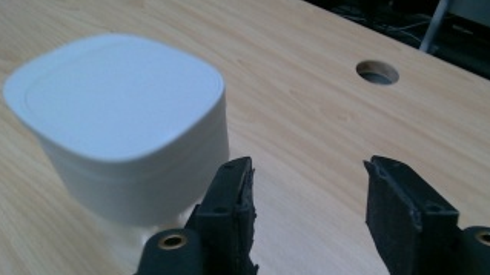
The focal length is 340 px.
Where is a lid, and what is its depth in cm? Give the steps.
Pixel: (114, 94)
Edge pixels: (35, 131), (199, 58)
Apparent size = √((199 − 35)² + (131 − 58)²) = 180 px
True size ≈ 7.4 cm
Distance from the camera = focal length × true size ÷ apparent size = 340 × 7.4 ÷ 180 = 14.0 cm
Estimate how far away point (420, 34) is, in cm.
175.9
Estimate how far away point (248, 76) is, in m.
0.356
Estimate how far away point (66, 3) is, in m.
0.425
